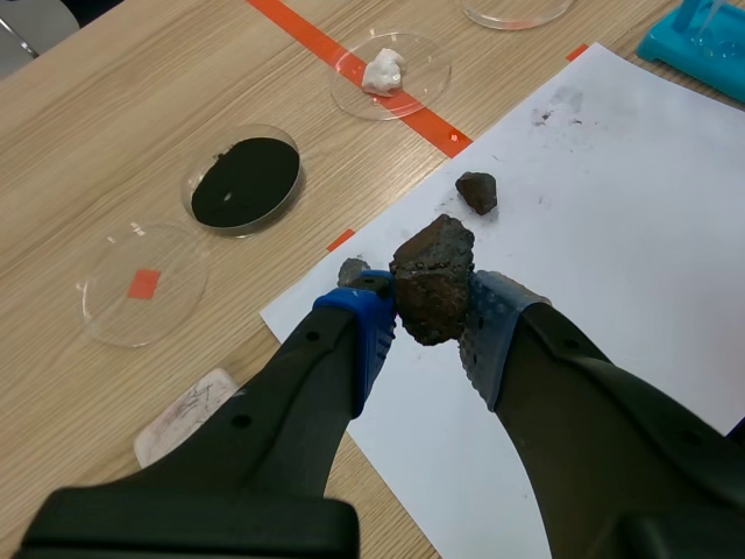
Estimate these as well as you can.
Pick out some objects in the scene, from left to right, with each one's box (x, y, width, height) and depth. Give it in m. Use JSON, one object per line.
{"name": "petri dish", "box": [78, 224, 130, 123], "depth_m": 0.304}
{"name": "orange tape strip", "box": [128, 269, 33, 30], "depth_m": 0.303}
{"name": "petri dish", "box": [182, 125, 121, 111], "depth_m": 0.323}
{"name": "black powder", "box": [191, 137, 109, 91], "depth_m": 0.322}
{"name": "orange tape strip", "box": [246, 0, 227, 157], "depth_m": 0.315}
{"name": "white paper sheet", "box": [262, 45, 483, 514], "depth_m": 0.271}
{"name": "blue plastic object", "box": [313, 270, 83, 148], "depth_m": 0.126}
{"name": "petri dish", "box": [329, 31, 123, 89], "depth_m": 0.338}
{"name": "white lump", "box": [362, 48, 44, 49], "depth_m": 0.329}
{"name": "blue plastic object", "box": [638, 0, 107, 102], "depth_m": 0.282}

